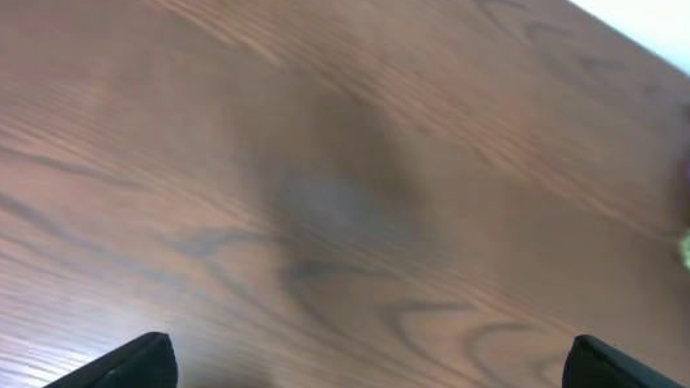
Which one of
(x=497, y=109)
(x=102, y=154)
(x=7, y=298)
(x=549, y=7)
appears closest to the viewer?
(x=7, y=298)

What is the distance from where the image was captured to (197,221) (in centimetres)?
40.7

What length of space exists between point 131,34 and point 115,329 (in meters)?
0.284

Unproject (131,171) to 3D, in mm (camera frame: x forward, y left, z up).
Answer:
(401, 197, 20)

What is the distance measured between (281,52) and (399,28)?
6.42 inches

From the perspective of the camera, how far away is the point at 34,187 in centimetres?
37.4

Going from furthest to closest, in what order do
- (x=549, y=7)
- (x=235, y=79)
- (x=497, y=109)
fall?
1. (x=549, y=7)
2. (x=497, y=109)
3. (x=235, y=79)

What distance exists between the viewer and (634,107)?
2.160 ft

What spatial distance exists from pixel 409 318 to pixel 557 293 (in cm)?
20.9

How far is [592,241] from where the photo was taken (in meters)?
0.556

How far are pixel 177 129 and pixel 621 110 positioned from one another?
2.107 ft

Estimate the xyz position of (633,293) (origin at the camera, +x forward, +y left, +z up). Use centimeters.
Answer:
(55.3, -39.5, -13.6)

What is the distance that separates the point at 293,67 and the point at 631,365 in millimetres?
458

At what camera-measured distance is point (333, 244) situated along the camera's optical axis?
0.441 meters

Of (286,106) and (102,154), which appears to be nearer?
(102,154)

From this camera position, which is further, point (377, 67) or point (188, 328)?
point (377, 67)

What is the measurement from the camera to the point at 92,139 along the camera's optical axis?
0.398 metres

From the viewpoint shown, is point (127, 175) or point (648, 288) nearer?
point (127, 175)

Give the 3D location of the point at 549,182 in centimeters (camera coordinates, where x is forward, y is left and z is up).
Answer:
(55.9, -27.6, 1.6)

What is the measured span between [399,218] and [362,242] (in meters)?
0.052

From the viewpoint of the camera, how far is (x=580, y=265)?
0.538 meters

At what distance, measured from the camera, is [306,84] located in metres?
0.482

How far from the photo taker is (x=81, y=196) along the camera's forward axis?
1.257 feet
